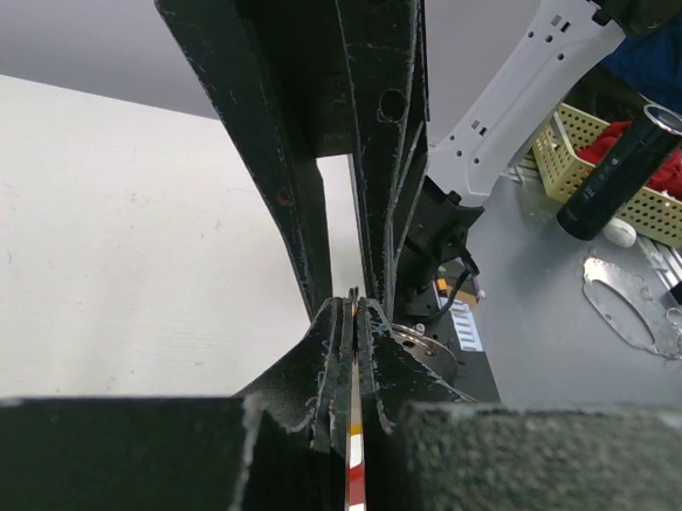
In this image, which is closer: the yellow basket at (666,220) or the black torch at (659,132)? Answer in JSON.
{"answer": "black torch"}

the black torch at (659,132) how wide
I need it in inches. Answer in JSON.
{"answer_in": 2.6}

